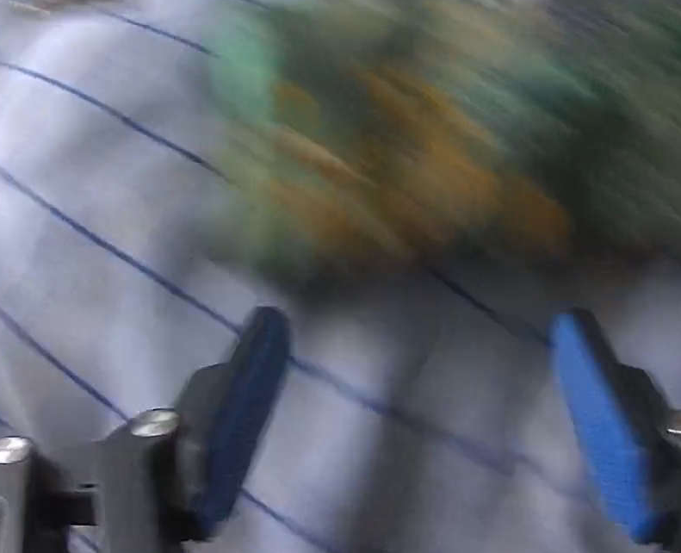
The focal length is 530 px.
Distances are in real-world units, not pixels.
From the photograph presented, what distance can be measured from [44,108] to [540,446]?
0.968 ft

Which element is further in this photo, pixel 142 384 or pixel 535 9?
pixel 535 9

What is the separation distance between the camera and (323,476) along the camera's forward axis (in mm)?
191

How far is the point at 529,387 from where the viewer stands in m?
0.206

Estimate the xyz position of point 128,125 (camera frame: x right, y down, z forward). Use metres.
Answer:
(-0.109, -0.071, 0.247)

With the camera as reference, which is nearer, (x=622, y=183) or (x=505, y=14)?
(x=622, y=183)

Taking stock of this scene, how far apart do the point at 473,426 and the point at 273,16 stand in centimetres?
20.6

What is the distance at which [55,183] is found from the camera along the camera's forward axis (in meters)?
0.237

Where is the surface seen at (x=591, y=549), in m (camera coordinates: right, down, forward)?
(0.095, 0.116, 0.180)

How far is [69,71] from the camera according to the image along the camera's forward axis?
0.263m

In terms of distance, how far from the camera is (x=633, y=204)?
0.210m

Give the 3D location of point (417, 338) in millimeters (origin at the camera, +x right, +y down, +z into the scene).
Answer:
(30, 25, 210)

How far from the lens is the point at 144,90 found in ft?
0.836

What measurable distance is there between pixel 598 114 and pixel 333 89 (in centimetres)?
12.0

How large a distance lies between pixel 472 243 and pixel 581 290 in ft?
0.184

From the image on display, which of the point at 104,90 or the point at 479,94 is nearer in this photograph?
the point at 479,94

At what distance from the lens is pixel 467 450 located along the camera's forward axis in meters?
0.199

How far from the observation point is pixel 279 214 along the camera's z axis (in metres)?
0.212

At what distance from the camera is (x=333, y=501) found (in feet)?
0.615

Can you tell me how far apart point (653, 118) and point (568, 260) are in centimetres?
8.1

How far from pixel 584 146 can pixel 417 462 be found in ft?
0.491
